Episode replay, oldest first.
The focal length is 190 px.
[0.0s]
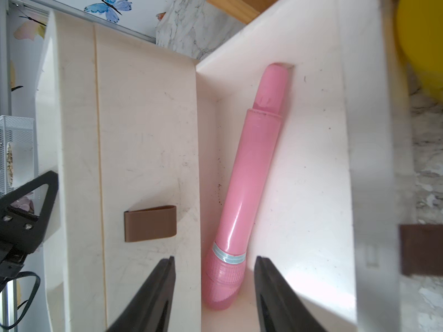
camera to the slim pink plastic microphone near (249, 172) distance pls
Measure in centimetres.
Depth: 17.8 cm.
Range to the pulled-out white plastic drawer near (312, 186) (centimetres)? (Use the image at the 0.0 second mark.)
It's roughly 16.5 cm from the lens.
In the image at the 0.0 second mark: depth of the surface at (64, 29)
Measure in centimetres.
About 10.4 cm from the camera.
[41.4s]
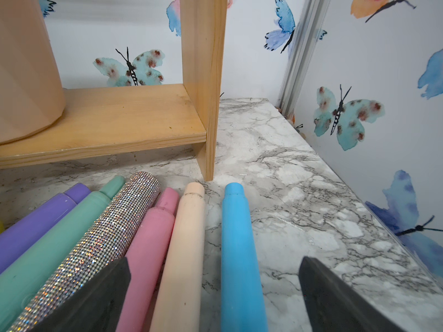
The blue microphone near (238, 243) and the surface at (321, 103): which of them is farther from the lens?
The surface at (321, 103) is the more distant one.
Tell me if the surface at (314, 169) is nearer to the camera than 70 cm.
Yes
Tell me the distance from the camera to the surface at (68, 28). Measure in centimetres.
The surface at (68, 28) sits about 34.3 cm away.
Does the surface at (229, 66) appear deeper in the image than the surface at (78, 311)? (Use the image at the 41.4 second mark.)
Yes
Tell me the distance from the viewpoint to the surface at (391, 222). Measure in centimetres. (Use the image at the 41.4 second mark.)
Looks like 30.3 cm.
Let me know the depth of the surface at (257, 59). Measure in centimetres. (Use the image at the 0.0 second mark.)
That's 15.5 cm.
